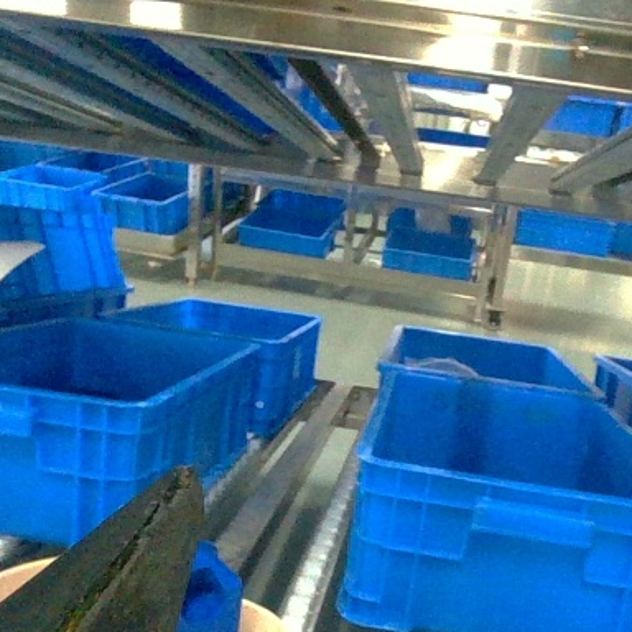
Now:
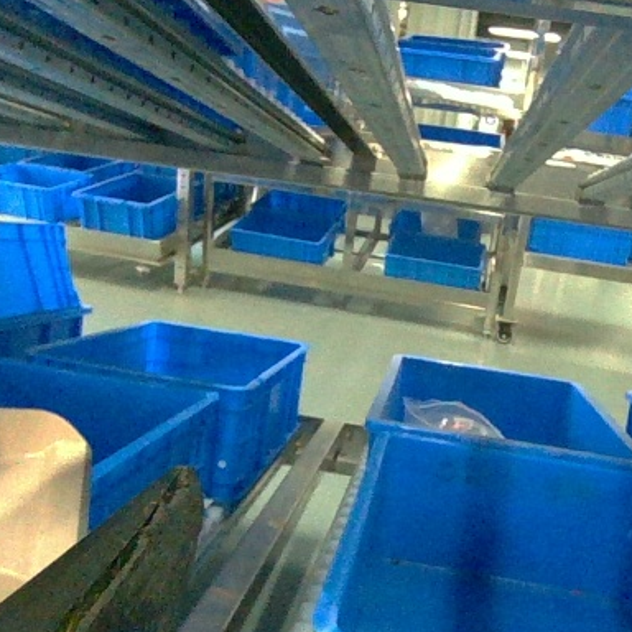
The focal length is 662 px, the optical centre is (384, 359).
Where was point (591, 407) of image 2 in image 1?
[564, 365]
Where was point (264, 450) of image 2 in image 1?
[290, 399]
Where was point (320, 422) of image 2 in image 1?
[332, 384]
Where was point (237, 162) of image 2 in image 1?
[262, 161]
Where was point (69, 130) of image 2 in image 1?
[120, 134]
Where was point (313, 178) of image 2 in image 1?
[325, 175]
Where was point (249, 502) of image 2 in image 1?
[280, 439]
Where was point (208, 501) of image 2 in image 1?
[250, 434]
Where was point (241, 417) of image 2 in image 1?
[275, 366]
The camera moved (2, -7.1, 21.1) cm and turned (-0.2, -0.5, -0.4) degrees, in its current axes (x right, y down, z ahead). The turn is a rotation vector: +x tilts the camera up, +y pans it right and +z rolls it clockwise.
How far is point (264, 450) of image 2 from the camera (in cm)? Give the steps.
In image 1: (290, 399)
Lens distortion: small
Corrected for the turn = (290, 399) rotated by (0.2, 0.5, 0.4) degrees = (296, 396)
Shift in y = 396 - 450 = -54 px
Pixels from centre = 396 - 359 = 37 px
Depth = (focal length * move down - pixels from centre * move ahead) / shift = (662 * (-7.1) - 37 * 21.1) / (-54) = (-4700.2 - 780.7) / (-54) = -5480.9 / (-54) = 101.5 cm
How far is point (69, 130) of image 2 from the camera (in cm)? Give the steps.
In image 1: (120, 134)
Lens distortion: small
Corrected for the turn = (120, 134) rotated by (0.2, 0.5, 0.4) degrees = (128, 130)
Shift in x = 128 - 69 = 59 px
Pixels from centre = 128 - 384 = -256 px
Depth = (focal length * move right - pixels from centre * move ahead) / shift = (662 * 2 - (-256) * 21.1) / 59 = (1324 - (-5401.6)) / 59 = 6725.6 / 59 = 114.0 cm
